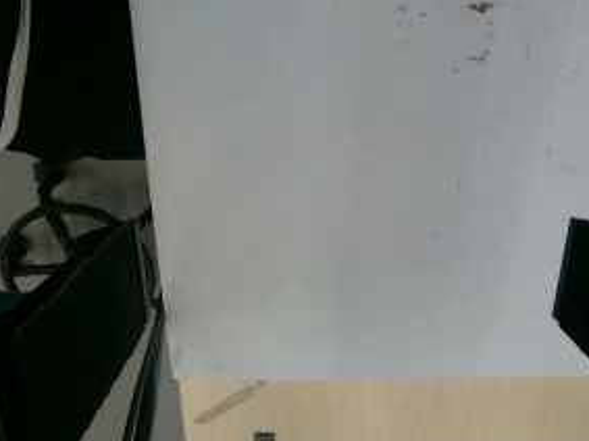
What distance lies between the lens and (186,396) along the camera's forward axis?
45.8 centimetres

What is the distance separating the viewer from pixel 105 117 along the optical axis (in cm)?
43.5

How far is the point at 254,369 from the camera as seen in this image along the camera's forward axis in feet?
1.363

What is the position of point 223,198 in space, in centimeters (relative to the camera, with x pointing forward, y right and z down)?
(35.3, -5.5, -1.7)

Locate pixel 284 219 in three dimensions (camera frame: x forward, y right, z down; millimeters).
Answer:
(360, -8, -1)

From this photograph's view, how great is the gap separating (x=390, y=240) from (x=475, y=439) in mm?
265

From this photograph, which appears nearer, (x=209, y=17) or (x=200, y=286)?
(x=209, y=17)

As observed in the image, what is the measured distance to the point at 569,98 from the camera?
1.065ft

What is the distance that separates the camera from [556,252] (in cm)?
37.1

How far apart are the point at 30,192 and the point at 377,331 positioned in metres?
1.009

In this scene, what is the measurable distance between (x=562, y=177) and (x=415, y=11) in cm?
17.3

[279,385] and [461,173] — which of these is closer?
[461,173]

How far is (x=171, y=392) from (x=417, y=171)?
4.000 feet

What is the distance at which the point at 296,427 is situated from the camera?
0.472m

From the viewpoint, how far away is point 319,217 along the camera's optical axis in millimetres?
359

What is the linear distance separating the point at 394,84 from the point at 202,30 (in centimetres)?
13.9

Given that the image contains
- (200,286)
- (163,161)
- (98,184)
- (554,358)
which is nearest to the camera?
(163,161)

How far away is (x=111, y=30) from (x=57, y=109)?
0.303ft

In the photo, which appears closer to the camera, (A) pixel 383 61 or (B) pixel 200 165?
(A) pixel 383 61

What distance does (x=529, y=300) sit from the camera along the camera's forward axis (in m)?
0.387

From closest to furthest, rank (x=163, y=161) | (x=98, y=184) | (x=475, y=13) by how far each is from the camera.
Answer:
(x=475, y=13)
(x=163, y=161)
(x=98, y=184)

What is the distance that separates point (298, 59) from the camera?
315 millimetres

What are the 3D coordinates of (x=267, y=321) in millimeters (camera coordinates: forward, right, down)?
(395, -23, 87)
